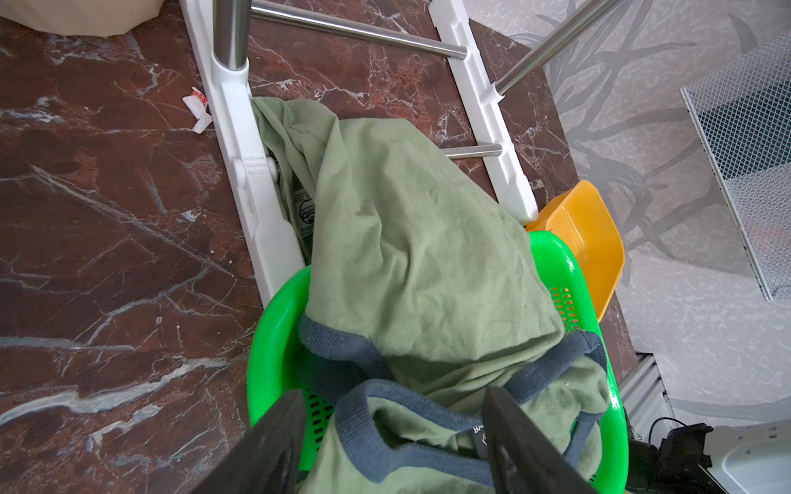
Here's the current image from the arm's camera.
The arm's lateral step to align the jaws with the green basket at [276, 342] is 7 cm to the left.
The axial distance from the jaws to the green basket is 5 cm.
